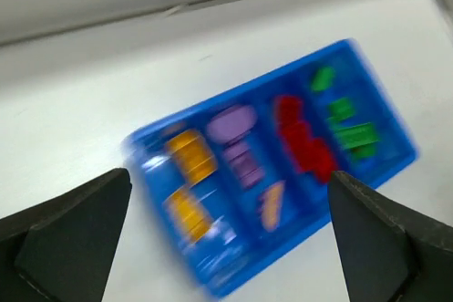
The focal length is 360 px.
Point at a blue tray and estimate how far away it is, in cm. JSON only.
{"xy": [233, 248], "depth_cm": 46.4}
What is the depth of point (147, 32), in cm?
51.0
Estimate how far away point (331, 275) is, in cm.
50.1
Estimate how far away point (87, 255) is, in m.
0.110
